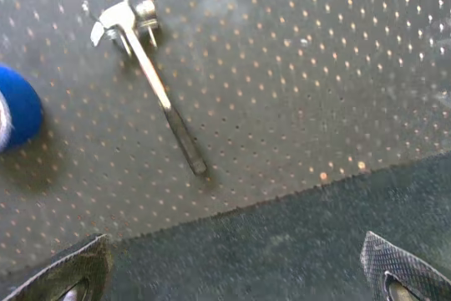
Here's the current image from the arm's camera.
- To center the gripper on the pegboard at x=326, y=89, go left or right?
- For the pegboard at x=326, y=89, it's right.
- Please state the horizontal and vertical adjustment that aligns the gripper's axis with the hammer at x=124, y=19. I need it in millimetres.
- Move 108 millimetres left and 63 millimetres up.
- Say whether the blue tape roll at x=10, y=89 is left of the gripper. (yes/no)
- yes
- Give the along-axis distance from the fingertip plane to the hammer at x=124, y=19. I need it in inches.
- Close to 8.0 inches.
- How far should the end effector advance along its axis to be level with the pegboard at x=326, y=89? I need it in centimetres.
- Around 24.1 centimetres to go.
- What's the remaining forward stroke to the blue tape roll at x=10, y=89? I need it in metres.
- Around 0.176 metres to go.
